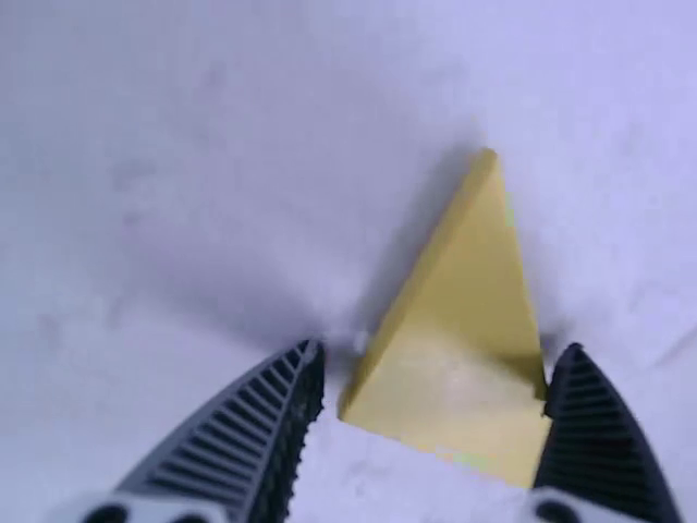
Input: Point (114,498) is how far from point (166,88)?
a. 16.2 centimeters
b. 7.7 centimeters
Output: b
Input: how far away is point (683,60) from point (224,216)
a. 20.8 centimeters
b. 4.9 centimeters
c. 10.1 centimeters
d. 42.7 centimeters
Output: c
Input: Pick the nearer of point (683,60) and point (101,256).
a. point (101,256)
b. point (683,60)
Output: b
Input: Identify whichever of point (114,498) and point (684,267) lies farther from the camera.
a. point (114,498)
b. point (684,267)
Output: b
